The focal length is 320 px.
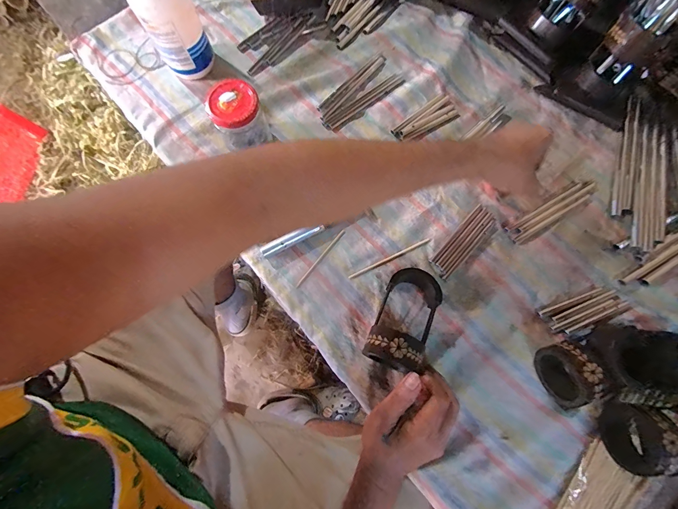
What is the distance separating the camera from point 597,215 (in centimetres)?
44.0

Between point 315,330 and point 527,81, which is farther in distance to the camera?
point 527,81

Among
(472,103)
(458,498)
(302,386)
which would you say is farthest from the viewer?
(302,386)

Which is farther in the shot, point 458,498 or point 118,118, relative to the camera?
point 118,118

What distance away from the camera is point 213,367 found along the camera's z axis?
48.7cm

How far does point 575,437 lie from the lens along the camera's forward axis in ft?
1.235

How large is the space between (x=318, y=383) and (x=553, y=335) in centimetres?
62.0

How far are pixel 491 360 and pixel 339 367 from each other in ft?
0.634

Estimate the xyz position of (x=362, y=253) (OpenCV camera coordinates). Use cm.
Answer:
(3.3, -0.1, 44.1)

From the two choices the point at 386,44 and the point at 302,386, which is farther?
the point at 302,386

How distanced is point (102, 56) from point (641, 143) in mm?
844

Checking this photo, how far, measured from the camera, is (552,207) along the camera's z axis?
1.450 feet

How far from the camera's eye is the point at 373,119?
1.602ft

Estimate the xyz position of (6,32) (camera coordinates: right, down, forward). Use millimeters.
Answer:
(-1173, -782, 1123)

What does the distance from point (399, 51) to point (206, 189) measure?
44.0cm

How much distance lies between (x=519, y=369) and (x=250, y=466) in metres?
0.382

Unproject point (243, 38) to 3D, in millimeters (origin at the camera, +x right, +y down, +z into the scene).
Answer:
(-158, -357, 527)

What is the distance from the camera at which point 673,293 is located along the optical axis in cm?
40.9

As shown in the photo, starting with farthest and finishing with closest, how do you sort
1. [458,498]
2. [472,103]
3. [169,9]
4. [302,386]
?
[302,386]
[472,103]
[169,9]
[458,498]

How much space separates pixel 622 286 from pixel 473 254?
7.51 inches

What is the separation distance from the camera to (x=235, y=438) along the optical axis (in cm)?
45.2

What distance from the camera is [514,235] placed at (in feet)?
1.435

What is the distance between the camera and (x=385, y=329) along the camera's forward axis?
14.20 inches
